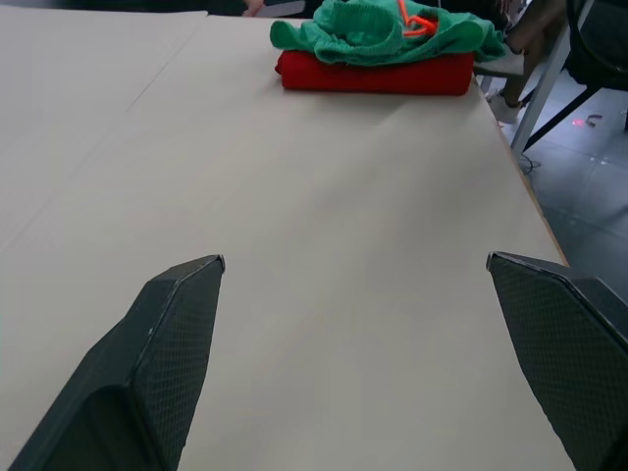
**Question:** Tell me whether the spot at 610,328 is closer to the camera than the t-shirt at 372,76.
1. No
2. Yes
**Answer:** 2

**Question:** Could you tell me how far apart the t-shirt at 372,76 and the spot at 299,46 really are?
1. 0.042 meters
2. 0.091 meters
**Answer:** 2

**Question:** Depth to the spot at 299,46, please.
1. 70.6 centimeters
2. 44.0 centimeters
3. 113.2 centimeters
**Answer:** 2

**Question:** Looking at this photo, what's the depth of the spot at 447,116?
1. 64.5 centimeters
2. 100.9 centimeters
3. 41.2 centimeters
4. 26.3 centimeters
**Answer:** 3

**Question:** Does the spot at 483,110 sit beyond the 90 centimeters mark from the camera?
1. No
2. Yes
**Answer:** 1

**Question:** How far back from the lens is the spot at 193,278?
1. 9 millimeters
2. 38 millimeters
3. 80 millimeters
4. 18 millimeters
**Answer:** 3

